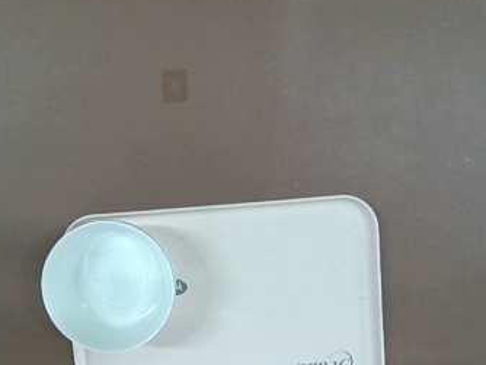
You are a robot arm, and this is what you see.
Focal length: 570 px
Does the white cup @ x=106, y=281 measure wider than 30cm across? Write 1 for yes and 0 for no.
0
